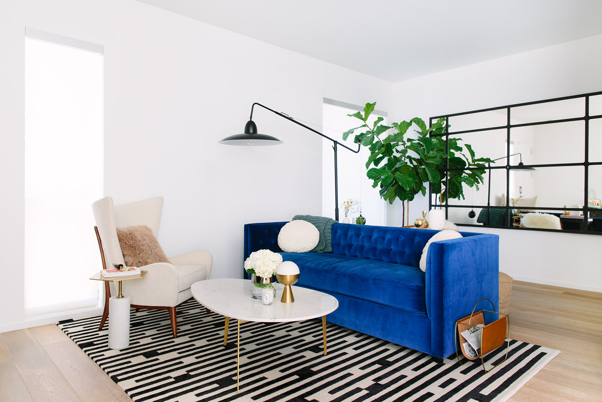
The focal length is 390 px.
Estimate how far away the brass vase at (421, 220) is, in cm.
422.7
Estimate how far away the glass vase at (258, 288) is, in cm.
244.5
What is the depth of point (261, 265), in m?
2.434
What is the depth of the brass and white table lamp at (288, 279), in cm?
239.3
